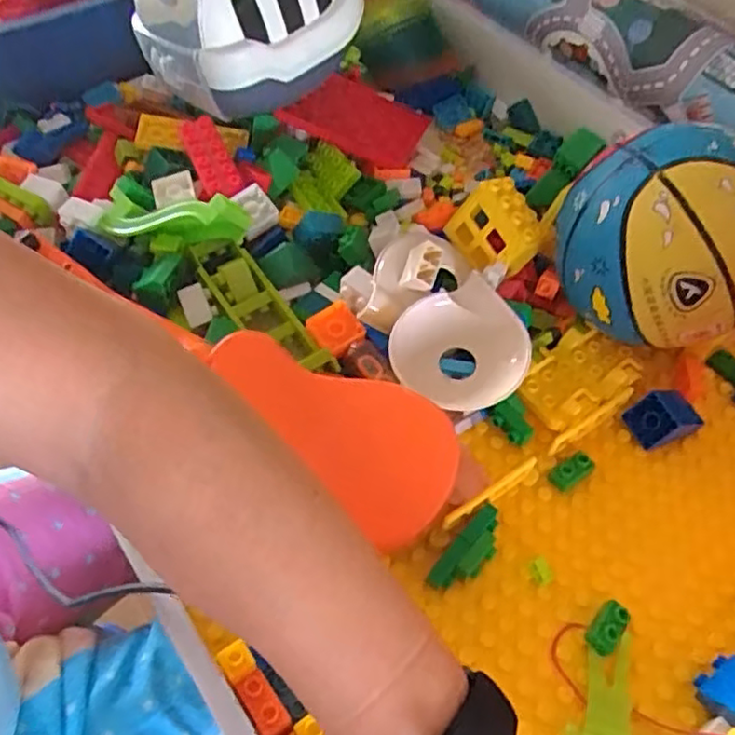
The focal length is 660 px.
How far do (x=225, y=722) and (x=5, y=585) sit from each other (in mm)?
297

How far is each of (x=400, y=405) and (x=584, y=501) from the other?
5.79 inches

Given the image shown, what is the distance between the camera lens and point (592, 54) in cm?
59.1

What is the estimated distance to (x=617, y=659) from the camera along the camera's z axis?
0.375 m

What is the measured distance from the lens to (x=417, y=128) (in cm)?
69.5

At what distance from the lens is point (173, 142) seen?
59.3 cm

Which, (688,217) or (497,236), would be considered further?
(497,236)

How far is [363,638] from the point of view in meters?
0.219

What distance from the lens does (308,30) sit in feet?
1.823

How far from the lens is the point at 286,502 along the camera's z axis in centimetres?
22.8

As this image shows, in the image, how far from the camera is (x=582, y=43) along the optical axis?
1.958ft

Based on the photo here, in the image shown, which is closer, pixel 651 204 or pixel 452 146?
pixel 651 204

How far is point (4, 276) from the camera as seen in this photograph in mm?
212

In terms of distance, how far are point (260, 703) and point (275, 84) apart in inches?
18.17

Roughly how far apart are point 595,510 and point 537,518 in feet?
0.125

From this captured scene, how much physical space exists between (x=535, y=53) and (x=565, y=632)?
0.541m

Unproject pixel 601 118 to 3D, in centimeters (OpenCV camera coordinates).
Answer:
(21.9, -23.3, 63.8)

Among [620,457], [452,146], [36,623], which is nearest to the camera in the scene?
[620,457]

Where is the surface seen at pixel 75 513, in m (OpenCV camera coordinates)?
(-0.256, 0.129, 0.573)

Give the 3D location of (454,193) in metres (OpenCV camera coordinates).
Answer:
(0.080, -0.161, 0.622)

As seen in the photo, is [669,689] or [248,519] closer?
[248,519]

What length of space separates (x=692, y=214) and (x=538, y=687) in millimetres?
287

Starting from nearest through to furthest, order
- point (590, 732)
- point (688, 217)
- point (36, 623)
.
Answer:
point (590, 732), point (688, 217), point (36, 623)
